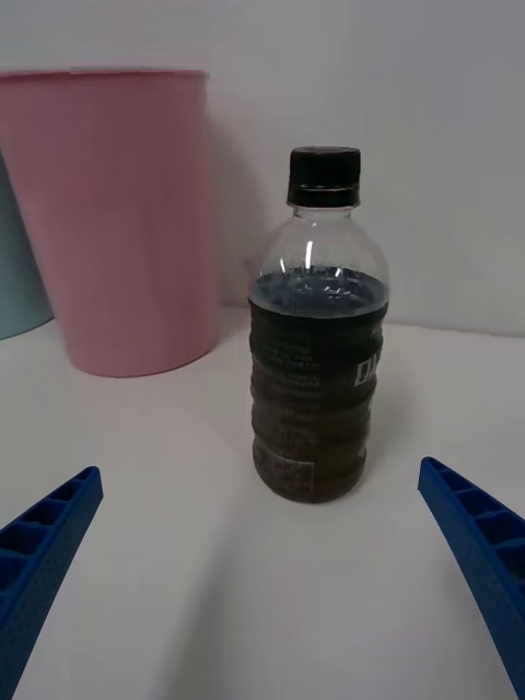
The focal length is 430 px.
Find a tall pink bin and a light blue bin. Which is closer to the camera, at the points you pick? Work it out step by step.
Tall pink bin: at (114, 198), depth ≈ 29.2 cm
Light blue bin: at (22, 298), depth ≈ 42.8 cm
Depths: 29.2 < 42.8
Answer: tall pink bin
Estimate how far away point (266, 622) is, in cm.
18.8
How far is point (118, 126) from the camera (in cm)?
26.9
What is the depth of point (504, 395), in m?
0.33
